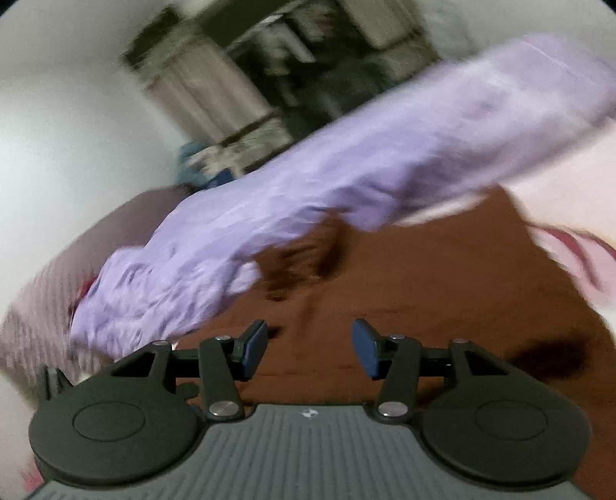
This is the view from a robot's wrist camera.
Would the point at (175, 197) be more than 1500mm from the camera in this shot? yes
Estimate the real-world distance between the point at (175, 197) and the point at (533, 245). That's roughly 2255mm.
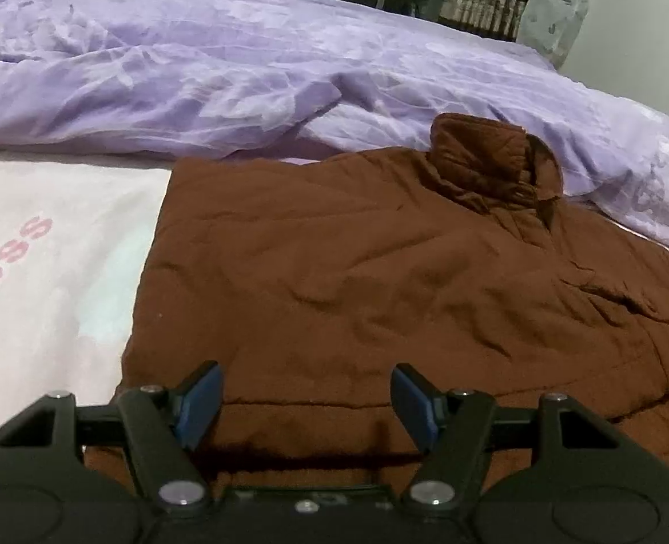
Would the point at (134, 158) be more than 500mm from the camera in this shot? no
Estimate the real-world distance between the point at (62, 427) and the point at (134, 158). That's roughly 346mm.
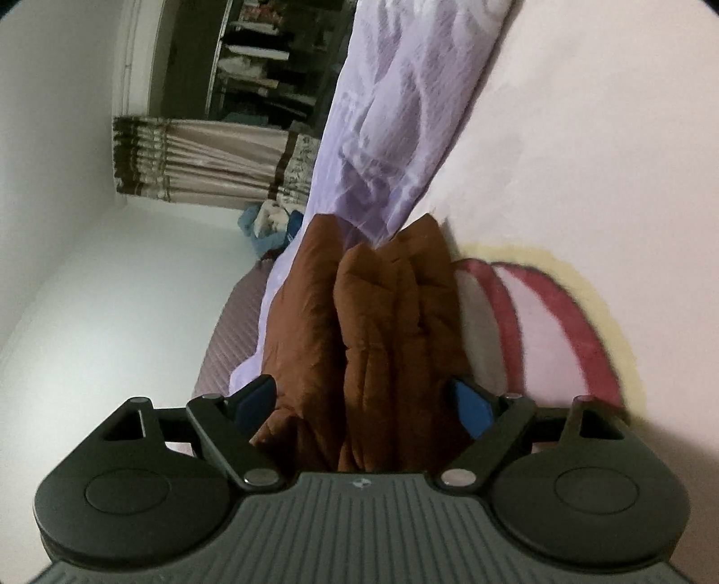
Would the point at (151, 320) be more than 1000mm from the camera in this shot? yes
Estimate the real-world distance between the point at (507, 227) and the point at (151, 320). That's roughly 2576mm.
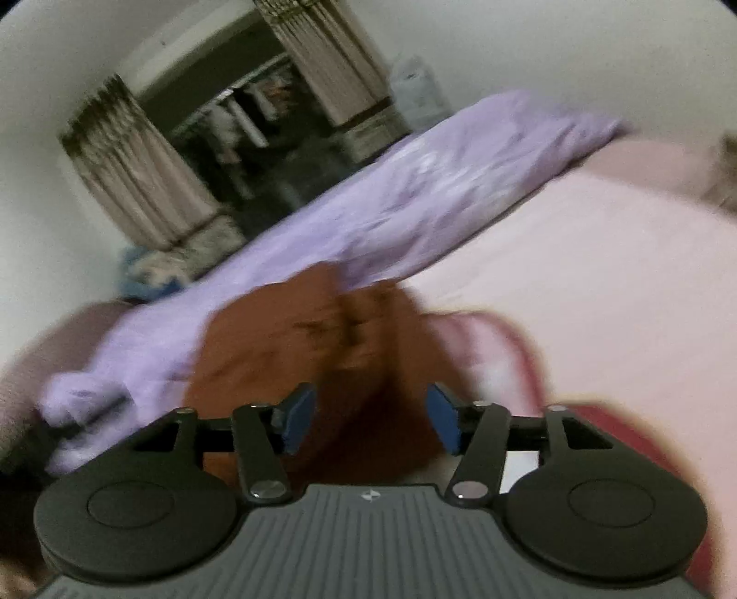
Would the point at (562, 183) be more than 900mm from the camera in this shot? no
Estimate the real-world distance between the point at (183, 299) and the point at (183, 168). That's roughly 1204mm.
